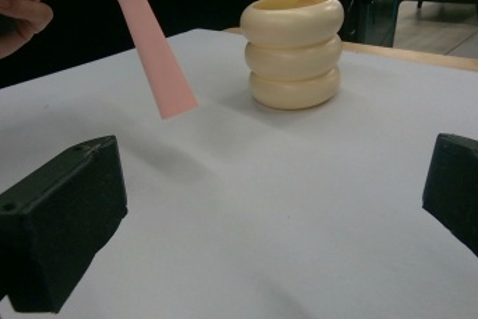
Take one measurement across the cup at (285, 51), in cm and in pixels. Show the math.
Physical span ≈ 9.6 cm
Endpoints: (245, 51), (340, 51)
Apparent span = 340 − 245 = 95 px
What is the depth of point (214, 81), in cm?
41.5
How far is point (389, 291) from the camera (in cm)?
15.3
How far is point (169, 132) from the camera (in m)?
0.32
